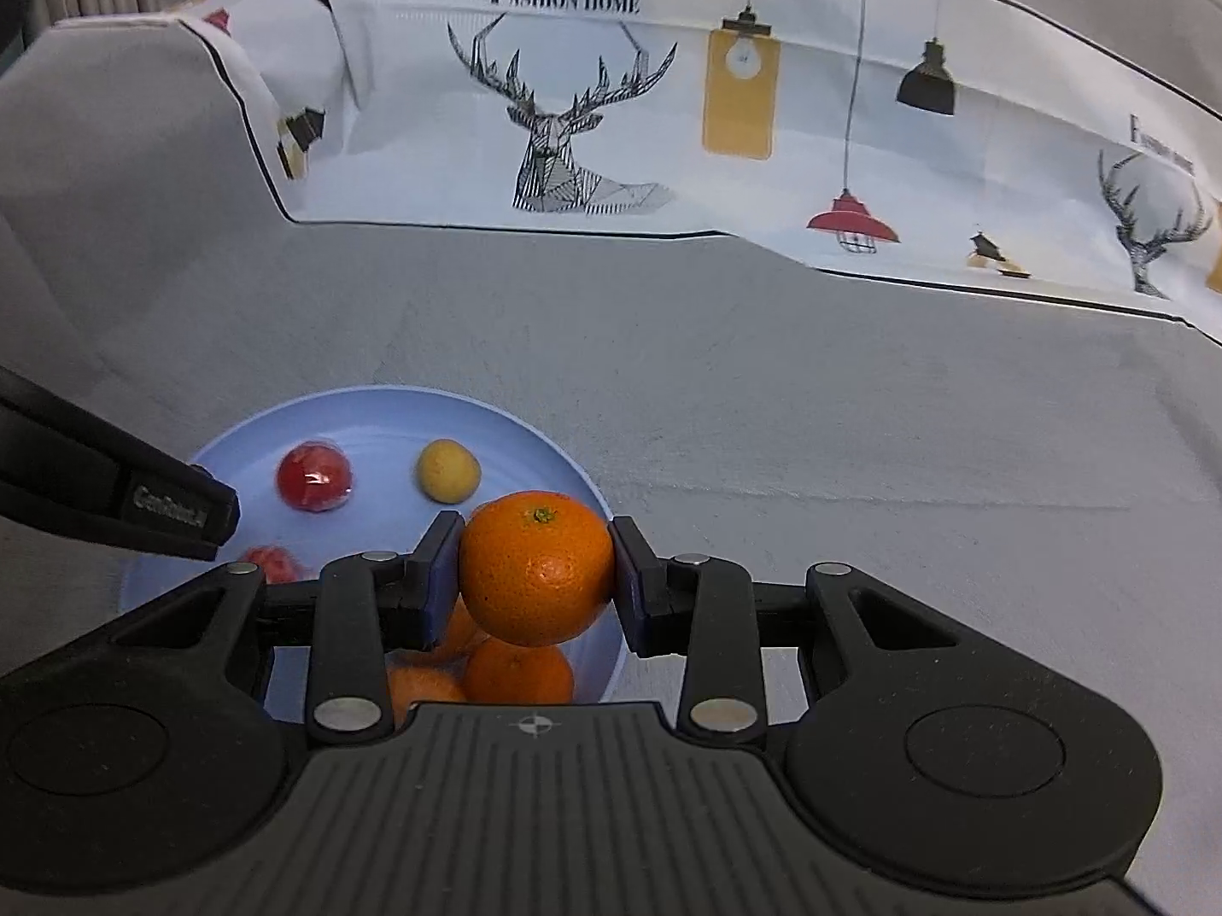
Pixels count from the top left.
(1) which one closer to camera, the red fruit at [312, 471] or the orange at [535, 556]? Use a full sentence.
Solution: Of the red fruit at [312, 471] and the orange at [535, 556], the lower depth value goes to the orange.
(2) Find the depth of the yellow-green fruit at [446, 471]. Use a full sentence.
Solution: From the viewpoint of this photo, the yellow-green fruit at [446, 471] is 26.6 cm away.
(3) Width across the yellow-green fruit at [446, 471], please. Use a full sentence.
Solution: The real width of the yellow-green fruit at [446, 471] is roughly 2.8 cm.
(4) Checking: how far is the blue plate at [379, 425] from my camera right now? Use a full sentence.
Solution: The camera sees the blue plate at [379, 425] at a depth of 29.1 cm.
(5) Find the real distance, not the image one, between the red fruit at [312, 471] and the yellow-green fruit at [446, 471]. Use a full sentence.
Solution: As the crow flies, the red fruit at [312, 471] to the yellow-green fruit at [446, 471] is 5.6 cm.
